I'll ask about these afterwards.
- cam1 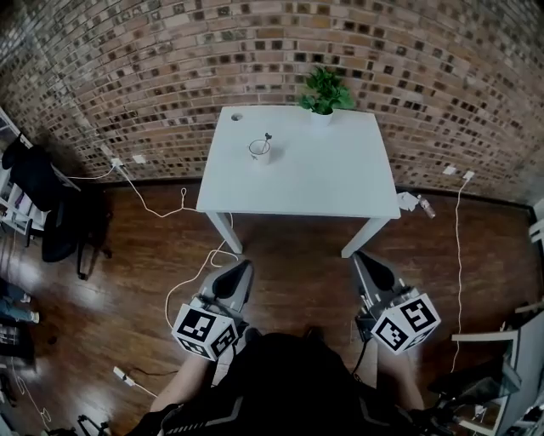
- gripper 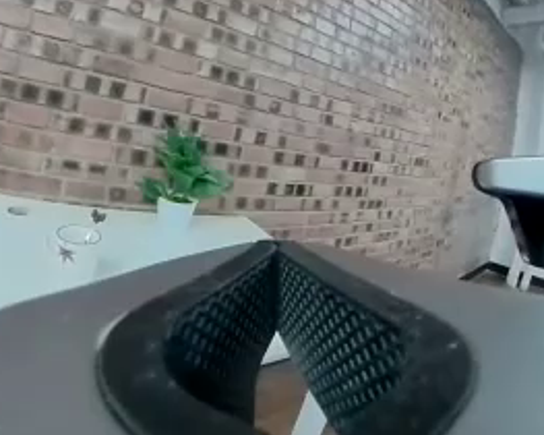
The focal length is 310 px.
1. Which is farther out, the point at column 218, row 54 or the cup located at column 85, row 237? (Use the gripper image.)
Looks like the point at column 218, row 54.
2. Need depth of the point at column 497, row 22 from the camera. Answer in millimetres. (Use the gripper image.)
It's roughly 1964 millimetres from the lens.
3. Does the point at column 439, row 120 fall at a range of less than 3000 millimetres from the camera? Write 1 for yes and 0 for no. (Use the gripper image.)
1
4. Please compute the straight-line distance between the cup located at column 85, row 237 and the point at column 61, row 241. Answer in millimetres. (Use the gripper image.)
54 millimetres or so.
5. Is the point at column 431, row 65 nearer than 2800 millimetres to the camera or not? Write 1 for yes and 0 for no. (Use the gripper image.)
1
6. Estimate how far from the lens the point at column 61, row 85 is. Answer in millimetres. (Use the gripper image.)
684 millimetres from the camera.
